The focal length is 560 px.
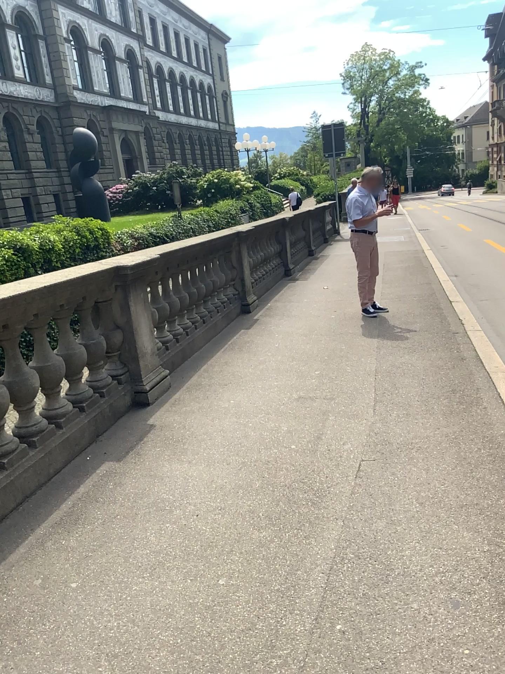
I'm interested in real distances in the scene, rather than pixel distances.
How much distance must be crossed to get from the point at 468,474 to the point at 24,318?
2406 mm

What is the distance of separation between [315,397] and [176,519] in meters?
1.70

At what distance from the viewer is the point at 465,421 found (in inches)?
136

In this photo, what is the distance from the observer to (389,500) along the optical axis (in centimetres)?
268

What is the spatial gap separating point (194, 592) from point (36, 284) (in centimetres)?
178

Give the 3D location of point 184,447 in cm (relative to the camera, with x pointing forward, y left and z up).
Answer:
(338, 41, -71)

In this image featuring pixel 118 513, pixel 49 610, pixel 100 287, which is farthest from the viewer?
pixel 100 287

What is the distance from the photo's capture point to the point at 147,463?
3.21 metres

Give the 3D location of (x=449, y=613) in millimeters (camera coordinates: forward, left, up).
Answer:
(1948, -691, -987)

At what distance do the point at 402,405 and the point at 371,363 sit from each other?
97 centimetres

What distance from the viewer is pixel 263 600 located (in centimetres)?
208

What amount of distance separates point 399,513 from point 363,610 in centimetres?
65

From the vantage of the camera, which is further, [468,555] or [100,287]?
[100,287]

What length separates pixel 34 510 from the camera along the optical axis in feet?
8.93

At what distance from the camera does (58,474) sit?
3100 millimetres

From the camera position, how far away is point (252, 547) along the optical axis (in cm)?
239

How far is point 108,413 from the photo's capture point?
378cm

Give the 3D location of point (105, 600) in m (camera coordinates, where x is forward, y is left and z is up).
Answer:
(2.13, 0.56, -1.03)

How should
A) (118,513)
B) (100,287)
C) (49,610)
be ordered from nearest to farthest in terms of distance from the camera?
(49,610) < (118,513) < (100,287)

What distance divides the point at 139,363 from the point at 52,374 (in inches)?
37.9

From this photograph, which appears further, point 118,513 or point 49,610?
point 118,513

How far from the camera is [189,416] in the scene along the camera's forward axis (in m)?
3.86
